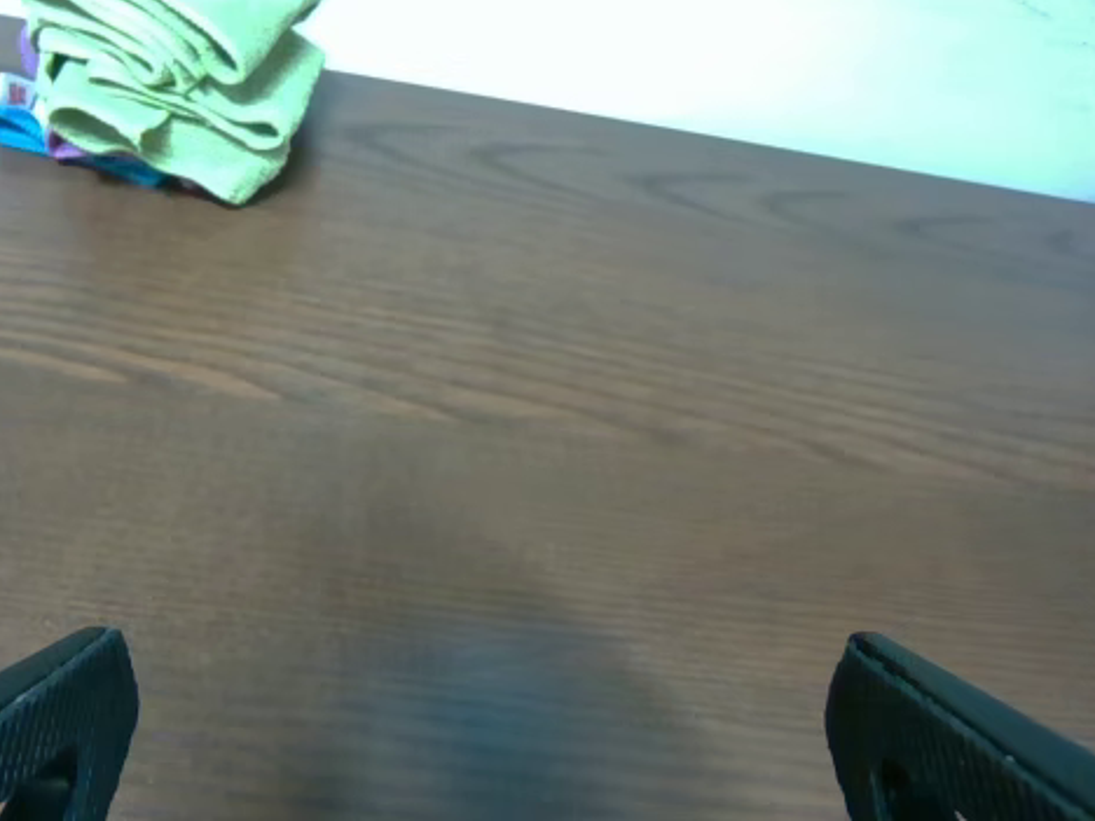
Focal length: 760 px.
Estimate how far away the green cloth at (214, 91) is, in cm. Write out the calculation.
True size ≈ 13.8 cm
Endpoints: (40, 91), (310, 91)
Size in pixels = 310 − 40 = 270 px
Distance from the camera = focal length × true size ÷ size in pixels = 760 × 13.8 ÷ 270 = 38.8 cm
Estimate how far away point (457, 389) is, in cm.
34.1
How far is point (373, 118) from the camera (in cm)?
52.0
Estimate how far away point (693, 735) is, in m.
0.243
